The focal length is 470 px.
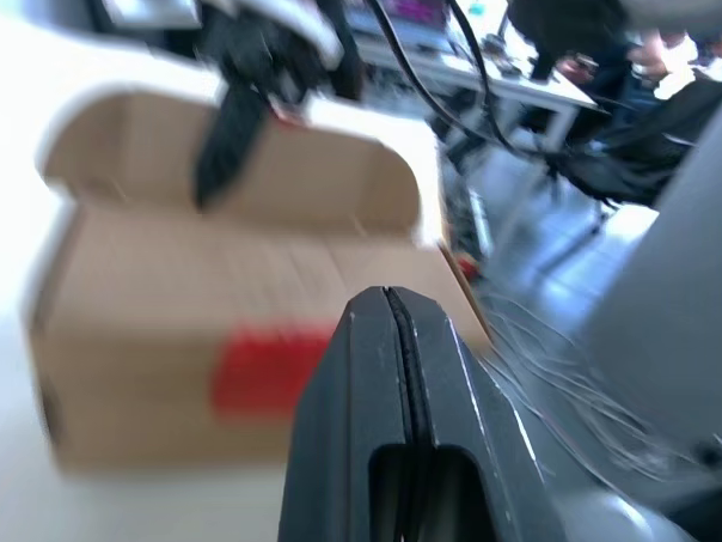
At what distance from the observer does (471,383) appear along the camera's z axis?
64mm

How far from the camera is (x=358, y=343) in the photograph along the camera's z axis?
2.69 inches

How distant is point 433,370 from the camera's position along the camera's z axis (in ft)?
0.211

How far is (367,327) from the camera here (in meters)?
0.072

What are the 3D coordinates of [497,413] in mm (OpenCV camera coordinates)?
(18, 19, 62)

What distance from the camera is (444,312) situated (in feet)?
0.254

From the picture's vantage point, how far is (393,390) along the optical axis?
2.42 inches

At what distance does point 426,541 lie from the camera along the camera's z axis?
64 mm

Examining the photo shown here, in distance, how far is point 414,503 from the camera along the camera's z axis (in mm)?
61

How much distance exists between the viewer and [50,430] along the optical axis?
0.167 meters
